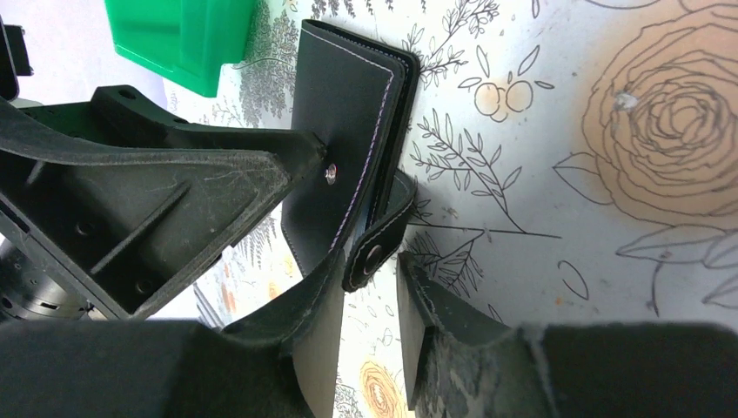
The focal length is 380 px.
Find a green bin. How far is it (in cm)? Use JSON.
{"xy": [185, 32], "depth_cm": 22.9}
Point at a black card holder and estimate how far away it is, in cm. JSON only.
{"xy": [345, 211], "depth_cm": 15.6}
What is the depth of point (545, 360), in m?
0.032
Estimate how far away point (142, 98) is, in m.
0.192
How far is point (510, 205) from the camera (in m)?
0.108
